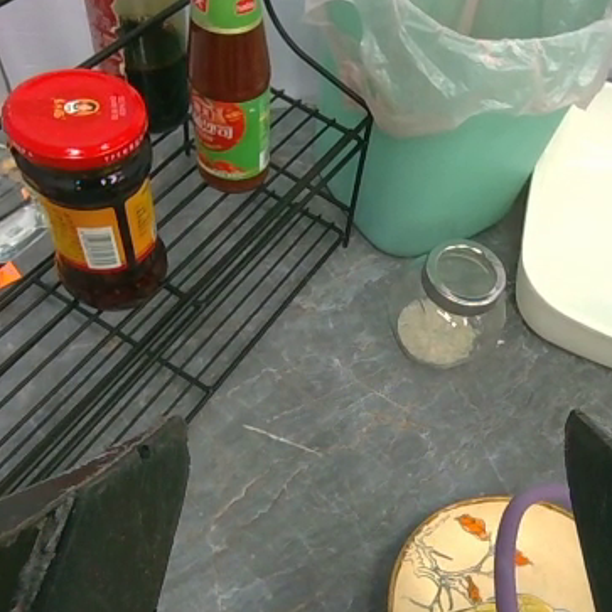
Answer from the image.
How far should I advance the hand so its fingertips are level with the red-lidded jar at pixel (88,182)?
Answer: 18.7 cm.
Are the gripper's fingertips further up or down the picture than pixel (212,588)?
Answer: The gripper's fingertips are further up in the picture.
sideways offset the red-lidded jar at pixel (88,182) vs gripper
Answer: Best guess: 14.1 cm left.
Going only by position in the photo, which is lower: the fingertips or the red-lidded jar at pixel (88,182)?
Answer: In the photo, the fingertips appear lower than the red-lidded jar at pixel (88,182).
